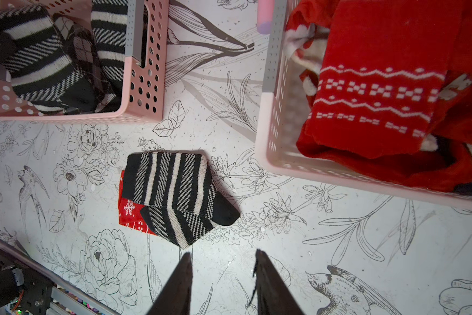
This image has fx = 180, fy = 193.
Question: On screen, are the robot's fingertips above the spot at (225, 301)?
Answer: yes

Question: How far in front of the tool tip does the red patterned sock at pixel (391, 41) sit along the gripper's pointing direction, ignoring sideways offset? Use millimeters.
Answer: 94

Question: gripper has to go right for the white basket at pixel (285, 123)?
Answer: yes

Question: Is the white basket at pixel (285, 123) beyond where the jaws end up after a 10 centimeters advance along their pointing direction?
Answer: yes

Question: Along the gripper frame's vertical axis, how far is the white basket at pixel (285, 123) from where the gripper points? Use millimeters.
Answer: up 23

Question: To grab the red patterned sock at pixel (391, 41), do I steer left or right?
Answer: right

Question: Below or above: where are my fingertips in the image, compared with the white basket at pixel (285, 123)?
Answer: below

